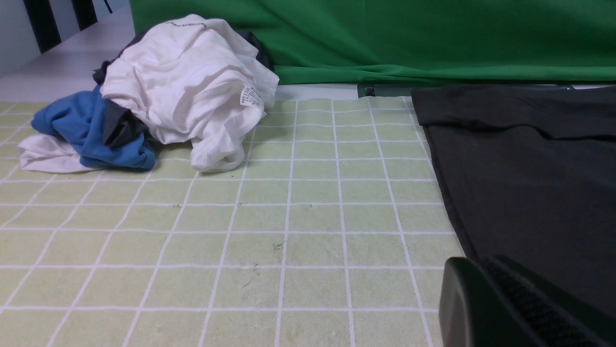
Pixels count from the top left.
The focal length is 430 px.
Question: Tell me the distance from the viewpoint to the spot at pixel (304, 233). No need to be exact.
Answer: Close to 14 in.

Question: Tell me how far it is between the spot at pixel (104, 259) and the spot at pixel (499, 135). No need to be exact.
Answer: Roughly 16 in in a straight line.

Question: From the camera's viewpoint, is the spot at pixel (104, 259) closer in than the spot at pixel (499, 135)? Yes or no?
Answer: Yes

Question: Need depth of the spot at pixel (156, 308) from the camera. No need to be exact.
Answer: 12 in or so.

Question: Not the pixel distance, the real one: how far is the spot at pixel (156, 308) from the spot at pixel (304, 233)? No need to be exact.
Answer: ~5 in

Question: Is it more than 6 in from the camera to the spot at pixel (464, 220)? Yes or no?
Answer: Yes

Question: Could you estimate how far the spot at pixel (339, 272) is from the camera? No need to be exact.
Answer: The depth is 13 in.

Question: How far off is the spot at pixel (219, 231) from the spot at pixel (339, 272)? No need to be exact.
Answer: It comes to 4 in.

